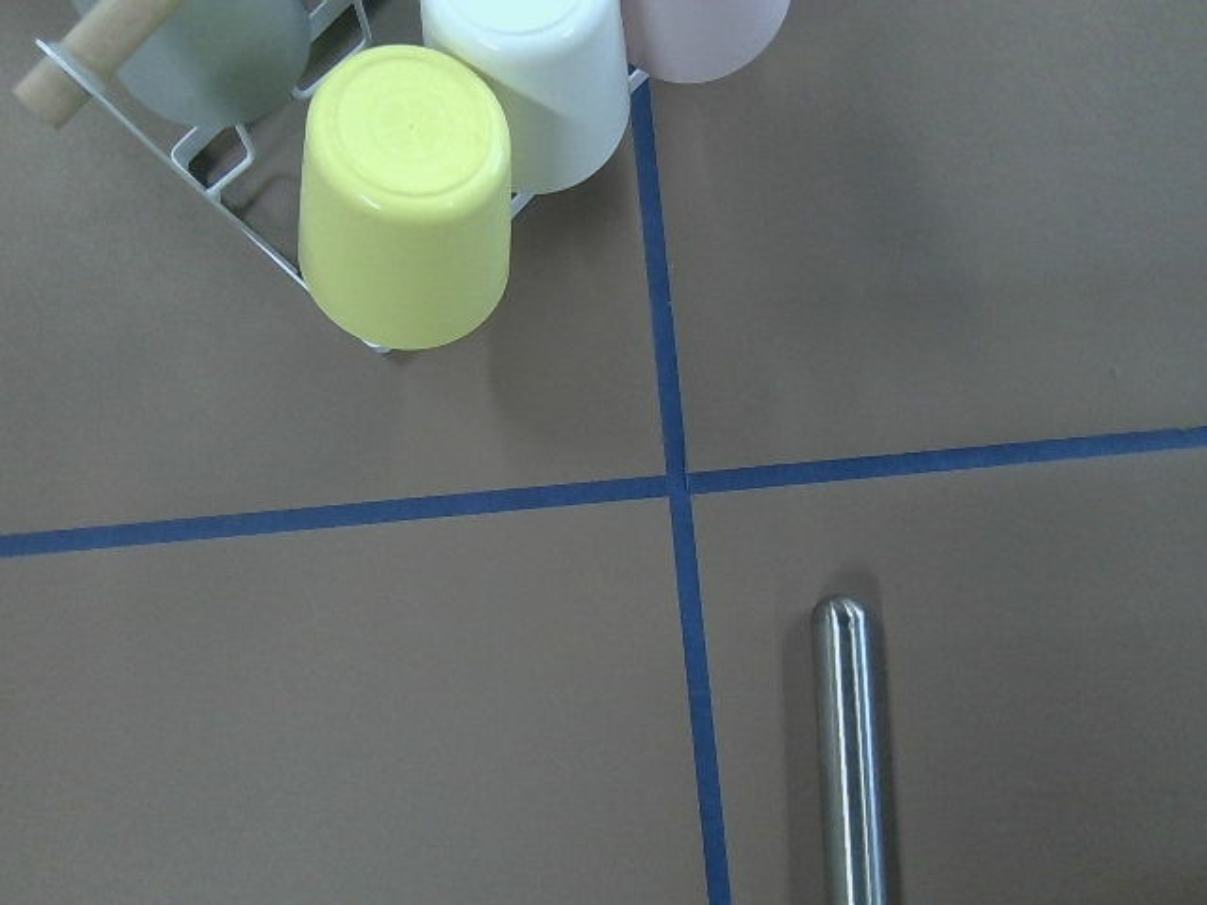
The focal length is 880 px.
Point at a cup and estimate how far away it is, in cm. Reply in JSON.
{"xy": [404, 227], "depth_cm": 24.9}
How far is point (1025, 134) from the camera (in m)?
0.41
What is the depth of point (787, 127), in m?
0.41
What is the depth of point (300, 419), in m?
0.40
